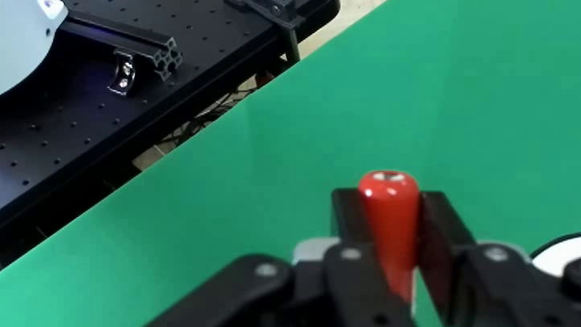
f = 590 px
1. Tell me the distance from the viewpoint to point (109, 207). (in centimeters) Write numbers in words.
Forty-six centimetres.
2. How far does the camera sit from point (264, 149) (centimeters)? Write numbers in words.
Forty-seven centimetres.
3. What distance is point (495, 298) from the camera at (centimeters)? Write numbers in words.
Eleven centimetres.
